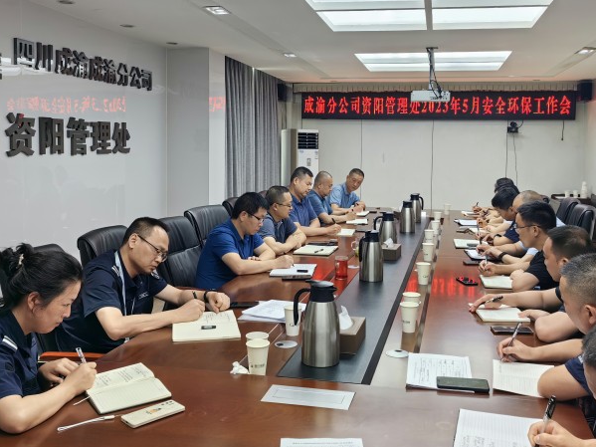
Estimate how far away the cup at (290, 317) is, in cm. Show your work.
Endpoints: (290, 302), (293, 336)
True size ≈ 14.0 cm
Size in the image = sqrt((293 - 290)^2 + (336 - 302)^2) = 34 px
Focal length ≈ 620 px
Distance from the camera = focal length * true size / size in the image = 620 * 14.0 / 34 = 255.3 cm
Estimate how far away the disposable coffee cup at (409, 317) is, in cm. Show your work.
Endpoints: (409, 301), (409, 333)
True size ≈ 13.6 cm
Size in the image = 333 - 301 = 32 px
Distance from the camera = focal length * true size / size in the image = 620 * 13.6 / 32 = 263.5 cm
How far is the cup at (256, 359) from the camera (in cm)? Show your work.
Endpoints: (258, 338), (256, 375)
True size ≈ 12.3 cm
Size in the image = sqrt((258 - 256)^2 + (375 - 338)^2) = 37 px
Distance from the camera = focal length * true size / size in the image = 620 * 12.3 / 37 = 206.1 cm
